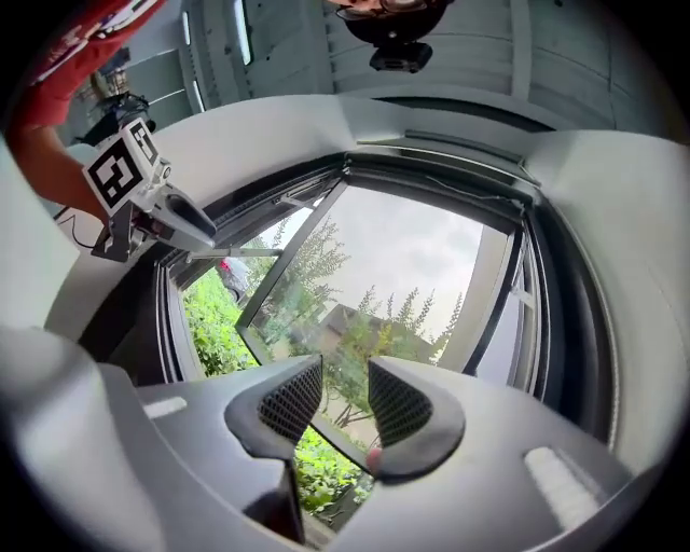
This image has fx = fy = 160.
**Question:** What's the distance from my viewpoint to the point at (445, 348)?
**Answer:** 35.0 cm

**Question:** Distance, the point at (445, 348) to the point at (435, 191)?
**Answer:** 46.8 cm

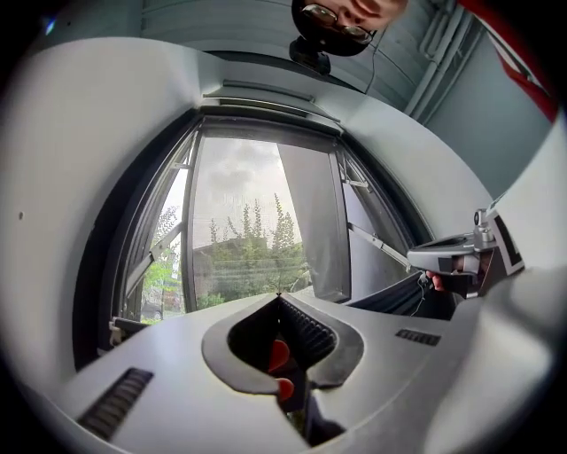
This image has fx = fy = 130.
**Question:** What's the distance from my viewpoint to the point at (282, 162)?
**Answer:** 58.9 cm

**Question:** Distance, the point at (282, 162) to the point at (352, 128)?
**Answer:** 44.3 cm

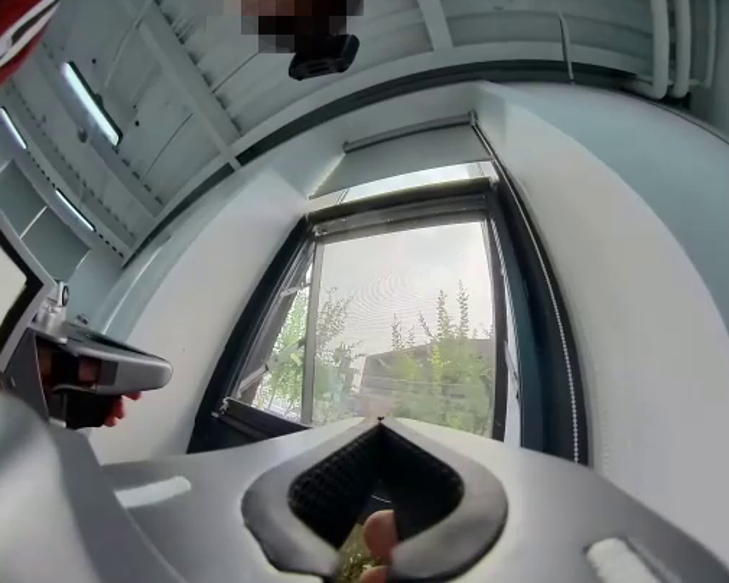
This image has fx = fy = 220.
**Question:** What's the distance from my viewpoint to the point at (308, 290)?
**Answer:** 85.5 cm

**Question:** Distance, the point at (260, 132) to the point at (406, 234)?
**Answer:** 142.4 cm

